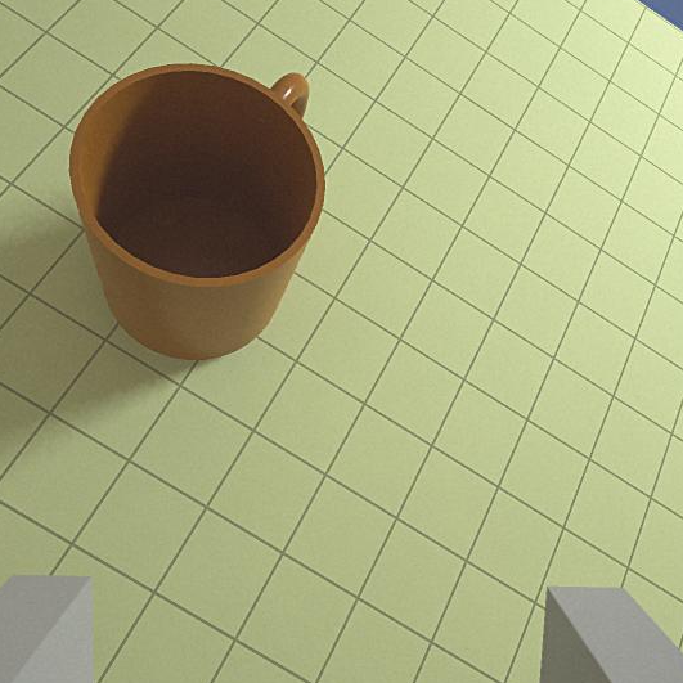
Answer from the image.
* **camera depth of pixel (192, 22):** 33.1 centimetres
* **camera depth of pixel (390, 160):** 33.9 centimetres
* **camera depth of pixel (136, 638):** 24.6 centimetres
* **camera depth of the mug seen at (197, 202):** 29.9 centimetres
